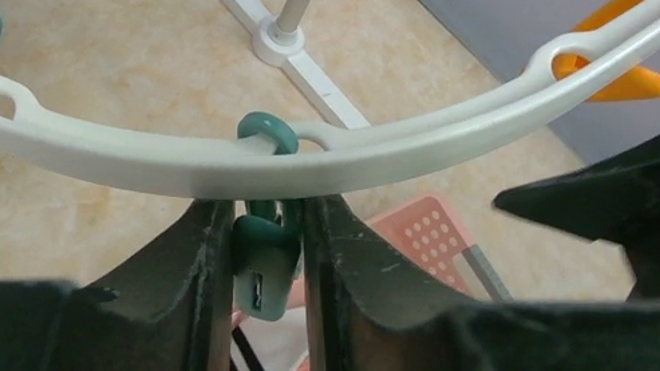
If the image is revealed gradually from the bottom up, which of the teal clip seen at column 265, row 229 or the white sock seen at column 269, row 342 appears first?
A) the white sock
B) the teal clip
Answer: A)
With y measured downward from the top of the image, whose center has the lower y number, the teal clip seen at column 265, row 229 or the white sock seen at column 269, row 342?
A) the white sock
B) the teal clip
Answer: B)
